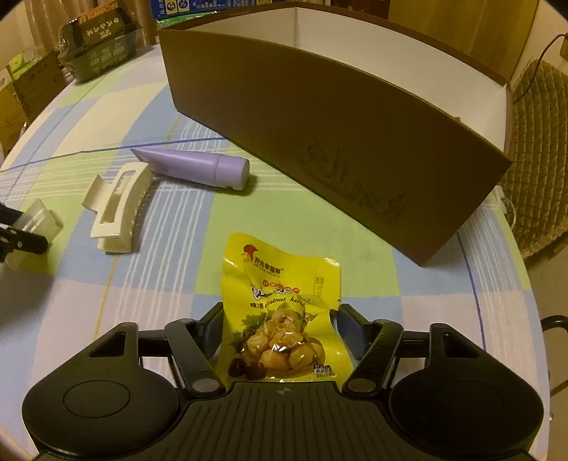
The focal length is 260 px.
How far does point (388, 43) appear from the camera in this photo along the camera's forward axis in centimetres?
26.3

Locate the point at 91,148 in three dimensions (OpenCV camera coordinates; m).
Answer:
(-0.251, -0.127, 0.265)

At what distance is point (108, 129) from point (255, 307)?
1.104 feet

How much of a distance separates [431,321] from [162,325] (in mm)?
193

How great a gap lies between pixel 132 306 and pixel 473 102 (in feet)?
1.41

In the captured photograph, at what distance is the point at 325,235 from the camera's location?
0.677ft

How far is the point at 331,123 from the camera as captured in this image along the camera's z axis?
0.16 meters

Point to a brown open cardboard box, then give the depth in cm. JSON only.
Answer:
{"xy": [337, 141], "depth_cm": 16.8}

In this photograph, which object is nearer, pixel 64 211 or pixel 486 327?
pixel 486 327

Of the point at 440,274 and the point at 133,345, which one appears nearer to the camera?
the point at 133,345

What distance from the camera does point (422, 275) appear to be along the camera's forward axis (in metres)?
0.19

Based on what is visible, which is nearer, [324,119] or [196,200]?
[324,119]

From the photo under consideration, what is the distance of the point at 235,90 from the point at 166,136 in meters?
0.12

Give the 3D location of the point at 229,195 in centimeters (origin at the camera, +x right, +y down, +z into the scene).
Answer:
(-4.6, -4.4, 22.5)

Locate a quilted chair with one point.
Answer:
(535,149)

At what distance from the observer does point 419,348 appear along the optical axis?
7.9 cm

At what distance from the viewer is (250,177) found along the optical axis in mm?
236

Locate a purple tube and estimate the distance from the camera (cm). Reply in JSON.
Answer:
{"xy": [195, 166], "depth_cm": 20.9}

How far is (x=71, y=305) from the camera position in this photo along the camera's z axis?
0.16m

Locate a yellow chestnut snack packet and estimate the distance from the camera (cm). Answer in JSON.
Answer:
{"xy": [280, 312], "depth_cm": 12.8}

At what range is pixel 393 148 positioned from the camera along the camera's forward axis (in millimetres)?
139
